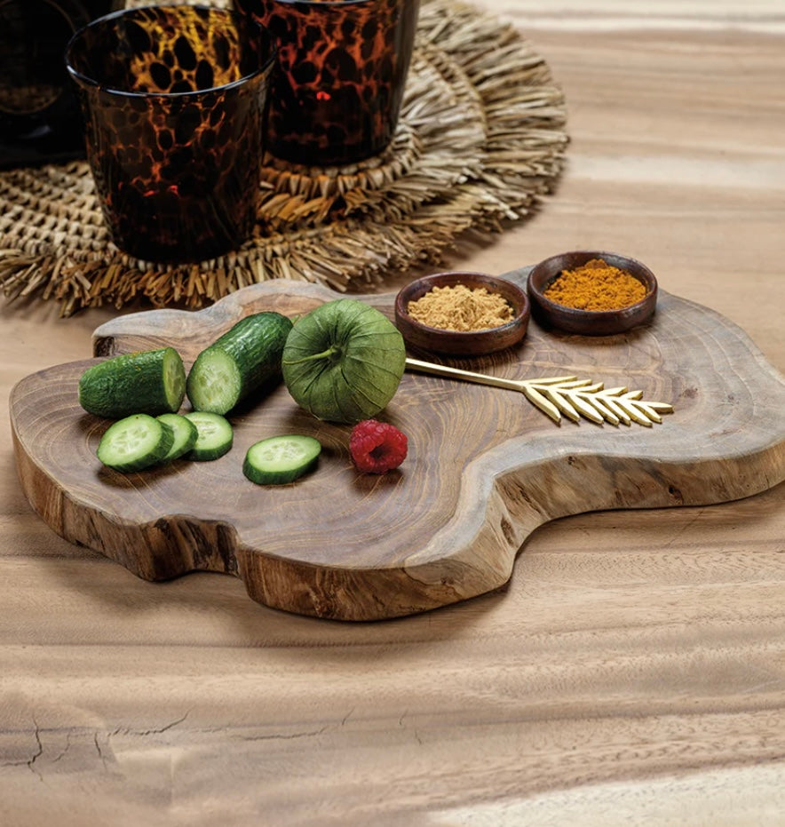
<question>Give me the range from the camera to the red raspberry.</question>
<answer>~0.695 meters.</answer>
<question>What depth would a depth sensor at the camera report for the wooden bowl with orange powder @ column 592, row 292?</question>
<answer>~0.789 meters.</answer>
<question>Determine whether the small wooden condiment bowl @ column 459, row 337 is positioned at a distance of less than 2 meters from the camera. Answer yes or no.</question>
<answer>Yes.</answer>
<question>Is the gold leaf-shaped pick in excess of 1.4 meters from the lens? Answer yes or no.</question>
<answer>No.</answer>
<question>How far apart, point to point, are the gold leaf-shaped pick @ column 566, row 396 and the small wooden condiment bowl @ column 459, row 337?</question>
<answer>~0.054 meters.</answer>
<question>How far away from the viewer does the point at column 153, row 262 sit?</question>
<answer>~0.844 meters.</answer>
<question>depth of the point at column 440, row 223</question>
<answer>~0.884 meters.</answer>
